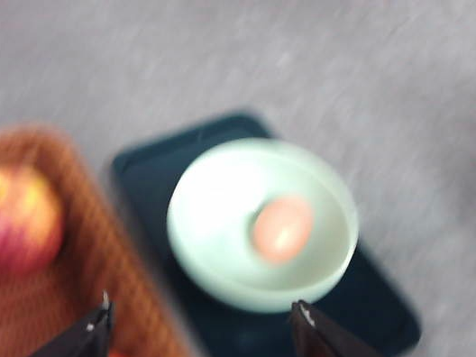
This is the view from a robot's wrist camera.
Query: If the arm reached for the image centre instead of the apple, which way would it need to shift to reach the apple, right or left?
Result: left
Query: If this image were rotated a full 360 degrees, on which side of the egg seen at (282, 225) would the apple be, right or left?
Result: left
